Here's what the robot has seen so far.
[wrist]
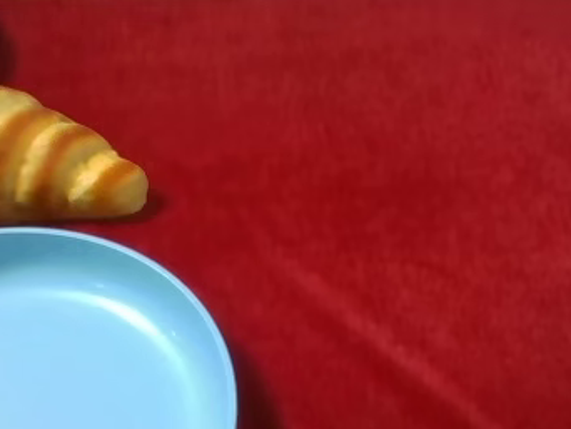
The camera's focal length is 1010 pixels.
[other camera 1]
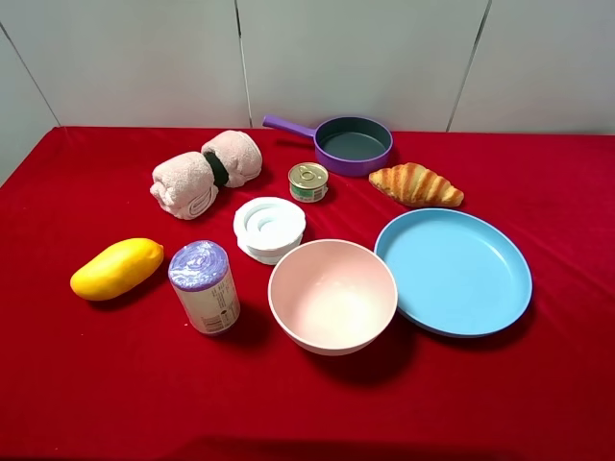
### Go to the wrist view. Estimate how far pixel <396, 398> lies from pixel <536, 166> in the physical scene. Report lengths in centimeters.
Around 17.0 cm.

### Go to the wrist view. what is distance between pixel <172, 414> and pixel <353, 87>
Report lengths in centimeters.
Around 24.7 cm.

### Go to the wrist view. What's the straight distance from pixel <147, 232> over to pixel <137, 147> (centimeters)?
Around 6.5 cm.

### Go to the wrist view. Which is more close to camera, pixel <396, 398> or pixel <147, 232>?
Pixel <396, 398>.

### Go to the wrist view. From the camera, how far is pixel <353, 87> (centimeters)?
Around 58.8 cm.

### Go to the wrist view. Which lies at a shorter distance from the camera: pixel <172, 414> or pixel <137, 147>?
Pixel <172, 414>.

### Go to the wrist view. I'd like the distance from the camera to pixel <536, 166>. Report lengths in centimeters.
Around 53.9 cm.

